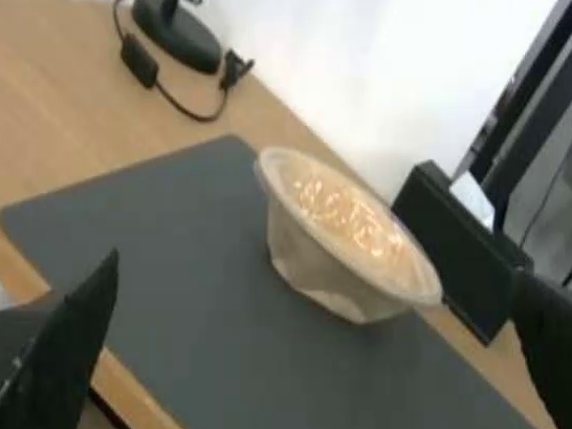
For a two-finger grasp, how wide is the beige pulp bowl @ column 352, row 278? [m]

~0.176 meters

Report the depth value at the desk lamp @ column 163, row 19. [m]

~0.751 meters

In this image, which is closer: the beige pulp bowl @ column 352, row 278 or the black tissue box @ column 478, row 260?

the beige pulp bowl

